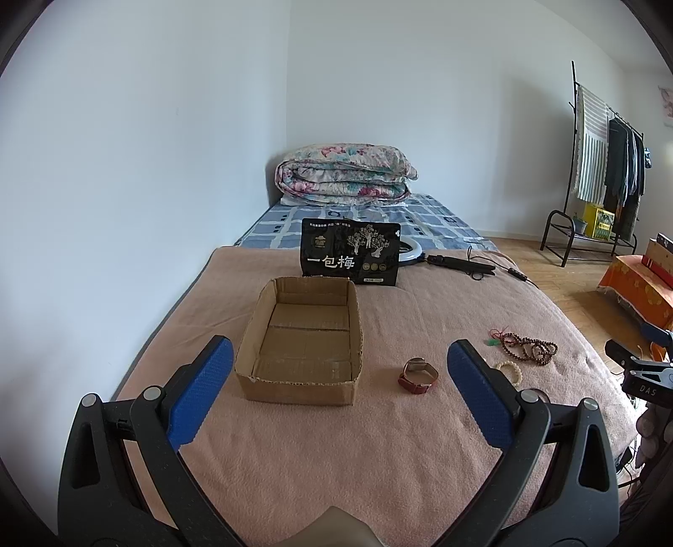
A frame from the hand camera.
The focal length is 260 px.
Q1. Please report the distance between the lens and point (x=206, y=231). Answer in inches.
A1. roughly 27.0 in

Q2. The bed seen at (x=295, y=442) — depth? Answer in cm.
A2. roughly 27.6 cm

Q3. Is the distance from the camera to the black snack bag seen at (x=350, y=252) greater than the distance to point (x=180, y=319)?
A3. yep

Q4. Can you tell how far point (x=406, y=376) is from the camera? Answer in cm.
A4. roughly 36.0 cm

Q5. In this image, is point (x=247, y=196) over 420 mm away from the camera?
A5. yep

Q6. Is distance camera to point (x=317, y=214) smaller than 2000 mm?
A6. yep

